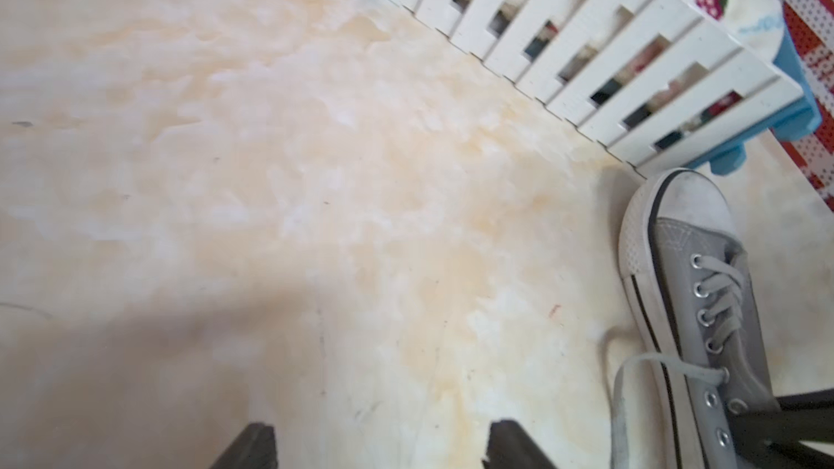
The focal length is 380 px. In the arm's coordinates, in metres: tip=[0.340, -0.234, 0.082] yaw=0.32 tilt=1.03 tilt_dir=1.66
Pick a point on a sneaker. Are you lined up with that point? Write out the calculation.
Sneaker: pixel (677, 254)
Spot straight below the gripper: (316, 450)
Error right in the image ≈ 0.217 m
Error up in the image ≈ 0.104 m
Image right, in the arm's axes = (cos(yaw), sin(yaw)) = (cos(0.32), sin(0.32)) = (0.949, 0.315)
Image up, in the arm's axes = (-sin(yaw), cos(yaw)) = (-0.315, 0.949)
Move = error right * image right + error up * image up = 0.217 * (0.949, 0.315) + 0.104 * (-0.315, 0.949) = (0.173, 0.167) m
New position = tip + move = (0.340, -0.234) + (0.173, 0.167) = (0.513, -0.067) m
Distance to move = sqrt(0.173^2 + 0.167^2) = 0.240 m
Lined up (within 0.02 m)? 0.240 >= 0.02, so no
